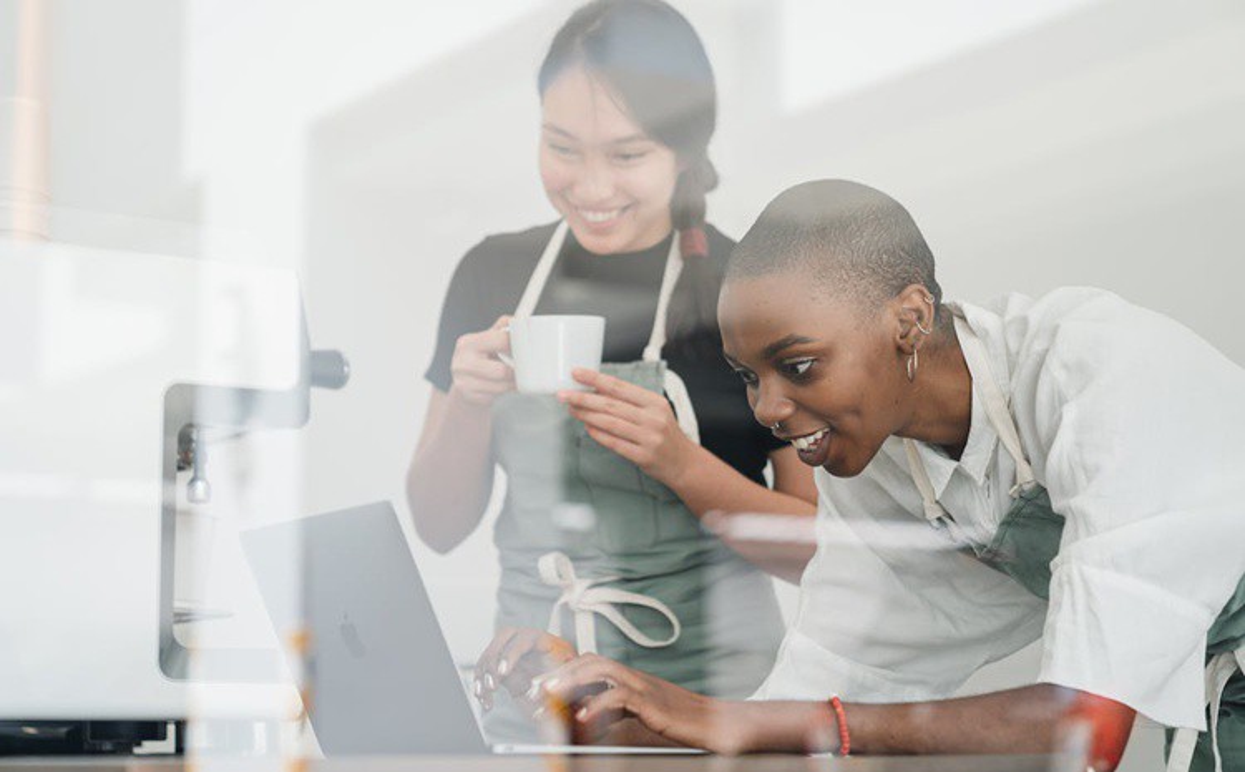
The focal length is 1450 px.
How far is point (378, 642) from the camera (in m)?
1.188
